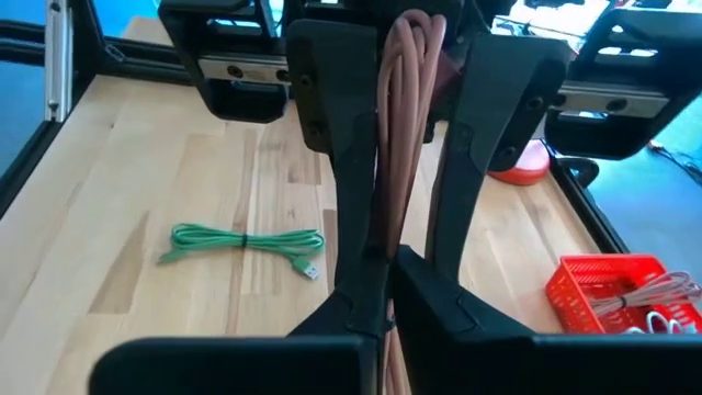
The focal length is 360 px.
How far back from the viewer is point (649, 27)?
0.340ft

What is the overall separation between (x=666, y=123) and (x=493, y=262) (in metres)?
0.35

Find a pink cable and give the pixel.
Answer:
(405, 100)

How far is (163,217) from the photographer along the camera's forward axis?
1.268 ft

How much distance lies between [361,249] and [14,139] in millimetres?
510

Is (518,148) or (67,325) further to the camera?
(67,325)

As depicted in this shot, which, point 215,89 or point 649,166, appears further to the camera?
point 649,166

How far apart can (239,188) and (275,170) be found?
5.5 cm

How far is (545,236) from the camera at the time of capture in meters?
0.51

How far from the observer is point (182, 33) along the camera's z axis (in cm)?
12.6

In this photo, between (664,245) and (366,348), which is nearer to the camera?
(366,348)

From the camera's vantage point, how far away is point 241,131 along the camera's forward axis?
1.647 ft

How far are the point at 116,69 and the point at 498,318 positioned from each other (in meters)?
0.62

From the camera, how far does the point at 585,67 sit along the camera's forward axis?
12.6 cm

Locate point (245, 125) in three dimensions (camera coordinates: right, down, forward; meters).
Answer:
(-0.164, -0.106, 0.512)

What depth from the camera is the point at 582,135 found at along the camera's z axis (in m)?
0.15

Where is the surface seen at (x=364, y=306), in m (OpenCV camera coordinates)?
(0.001, 0.020, 0.067)

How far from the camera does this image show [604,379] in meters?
0.04
